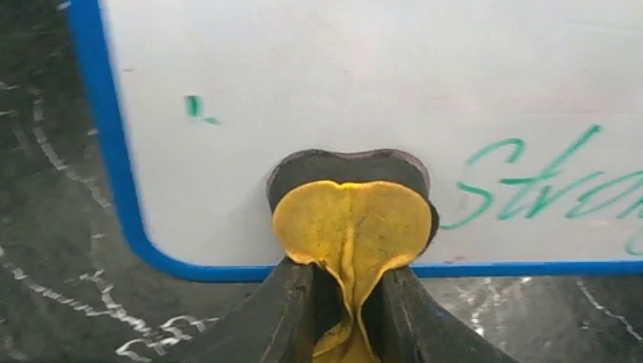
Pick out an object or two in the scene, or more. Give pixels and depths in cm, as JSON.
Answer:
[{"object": "folded yellow cloth", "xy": [353, 221], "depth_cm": 12.4}]

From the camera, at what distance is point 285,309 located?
0.337 ft

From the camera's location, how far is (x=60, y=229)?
16.0cm

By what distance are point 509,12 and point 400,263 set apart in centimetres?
5.6

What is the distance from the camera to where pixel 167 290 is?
160 mm

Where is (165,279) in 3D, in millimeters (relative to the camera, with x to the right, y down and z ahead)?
(-43, 27, 161)

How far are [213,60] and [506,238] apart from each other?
0.09 m

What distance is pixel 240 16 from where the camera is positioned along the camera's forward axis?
10.6cm

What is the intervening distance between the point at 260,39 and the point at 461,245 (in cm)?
7.6

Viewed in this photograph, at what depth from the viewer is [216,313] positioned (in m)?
0.16

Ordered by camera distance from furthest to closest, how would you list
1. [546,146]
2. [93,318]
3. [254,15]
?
[93,318] → [546,146] → [254,15]

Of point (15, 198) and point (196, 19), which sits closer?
point (196, 19)

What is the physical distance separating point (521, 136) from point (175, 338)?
0.343ft

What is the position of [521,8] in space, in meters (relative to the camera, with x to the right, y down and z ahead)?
(0.037, -0.032, 0.106)

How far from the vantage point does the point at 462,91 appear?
0.385 ft

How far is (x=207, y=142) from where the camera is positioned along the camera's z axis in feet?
0.41

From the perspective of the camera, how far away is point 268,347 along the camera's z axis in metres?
0.09

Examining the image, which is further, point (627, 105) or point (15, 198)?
point (15, 198)
